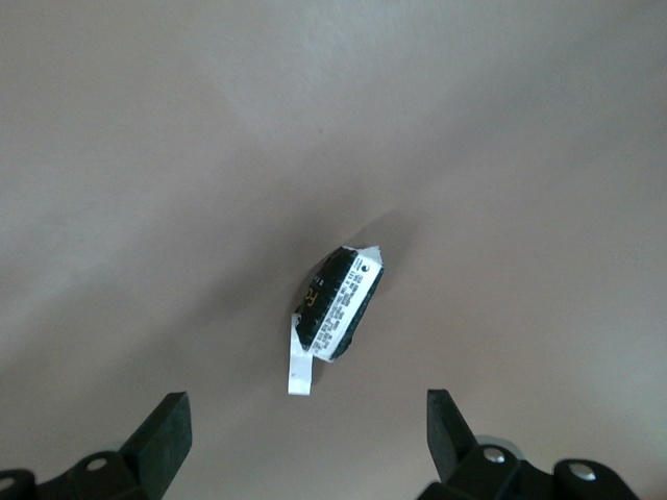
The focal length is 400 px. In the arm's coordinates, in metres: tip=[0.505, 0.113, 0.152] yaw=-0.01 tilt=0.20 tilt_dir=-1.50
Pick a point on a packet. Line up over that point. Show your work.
Packet: pixel (338, 302)
Going straight down, the gripper lands at: (315, 274)
Offset right in the picture ≈ 0.015 m
Offset up in the picture ≈ -0.011 m
Picture right, in the arm's axes = (cos(yaw), sin(yaw)) = (cos(-0.01), sin(-0.01)) = (1.000, -0.010)
Picture up, in the arm's axes = (-sin(yaw), cos(yaw)) = (0.010, 1.000)
Move = offset right × picture right + offset up × picture up = 0.015 × (1.000, -0.010) + (-0.011) × (0.010, 1.000) = (0.015, -0.011) m
New position = tip + move = (0.505, 0.113) + (0.015, -0.011) = (0.520, 0.102) m
Length of the move = √(0.015² + (-0.011)²) = 0.019 m
Lined up to begin with (within 0.02 m)? 0.019 < 0.02, so yes
